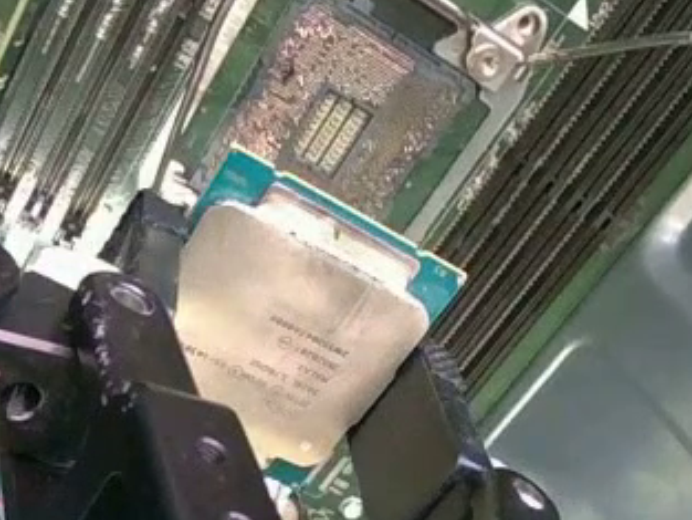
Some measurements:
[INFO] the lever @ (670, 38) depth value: 0.234 m
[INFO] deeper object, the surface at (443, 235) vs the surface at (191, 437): the surface at (443, 235)
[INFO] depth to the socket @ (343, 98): 0.230 m
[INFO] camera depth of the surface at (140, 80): 0.220 m
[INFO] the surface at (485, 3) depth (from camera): 0.229 m
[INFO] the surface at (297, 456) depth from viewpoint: 0.159 m
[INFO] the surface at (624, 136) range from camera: 0.245 m
